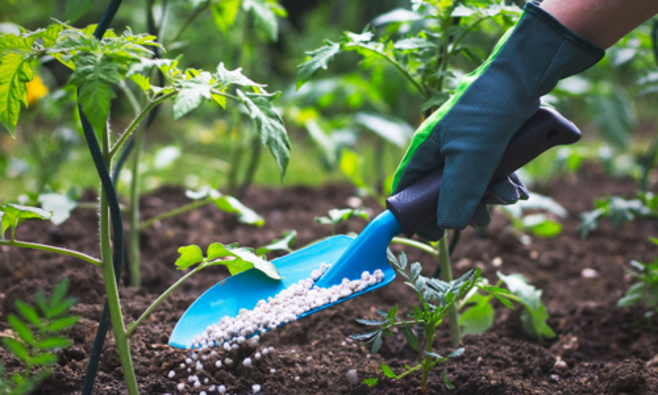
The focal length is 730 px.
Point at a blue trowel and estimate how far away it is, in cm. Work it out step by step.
Position in the image: (367, 242)
Endpoints: (170, 341), (573, 124)
Size in the image = sqrt((573 - 170)^2 + (341 - 124)^2) = 458 px
True size ≈ 32.3 cm
Distance = focal length * true size / size in the image = 730 * 32.3 / 458 = 51.5 cm
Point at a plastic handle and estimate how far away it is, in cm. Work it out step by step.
Position in the image: (512, 159)
Endpoints: (395, 216), (570, 121)
Size in the image = sqrt((570 - 395)^2 + (216 - 121)^2) = 199 px
True size ≈ 13.7 cm
Distance = focal length * true size / size in the image = 730 * 13.7 / 199 = 50.3 cm
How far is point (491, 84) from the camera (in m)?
0.49
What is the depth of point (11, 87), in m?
0.44
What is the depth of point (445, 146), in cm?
49.6
